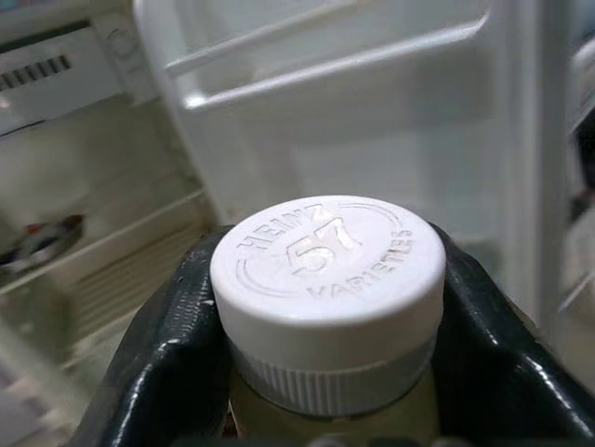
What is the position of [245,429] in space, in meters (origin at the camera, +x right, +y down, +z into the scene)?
(-0.011, 0.041, 0.074)

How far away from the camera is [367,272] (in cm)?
6.0

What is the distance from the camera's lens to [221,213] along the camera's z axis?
54.6 cm

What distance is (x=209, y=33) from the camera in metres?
0.390

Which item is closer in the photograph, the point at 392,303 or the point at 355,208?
the point at 392,303

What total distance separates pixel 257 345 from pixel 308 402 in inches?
0.51

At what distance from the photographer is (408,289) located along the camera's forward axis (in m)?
0.056

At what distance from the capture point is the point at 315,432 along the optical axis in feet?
0.207

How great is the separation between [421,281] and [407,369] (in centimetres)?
1.5

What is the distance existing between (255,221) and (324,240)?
0.058 ft

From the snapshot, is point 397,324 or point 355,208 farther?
point 355,208

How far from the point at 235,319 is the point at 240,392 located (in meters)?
0.021

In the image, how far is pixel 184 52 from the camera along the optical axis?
40.8 centimetres

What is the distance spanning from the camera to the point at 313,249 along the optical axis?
2.57 inches

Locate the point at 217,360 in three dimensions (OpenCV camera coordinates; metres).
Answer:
(-0.014, 0.024, 0.064)

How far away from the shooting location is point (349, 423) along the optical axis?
0.062 metres

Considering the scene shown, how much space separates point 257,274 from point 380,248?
0.069ft

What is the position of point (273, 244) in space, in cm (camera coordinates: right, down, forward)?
(-0.5, 0.4, 6.9)

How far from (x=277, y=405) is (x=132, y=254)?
84.9cm

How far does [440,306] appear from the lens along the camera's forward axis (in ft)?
0.198
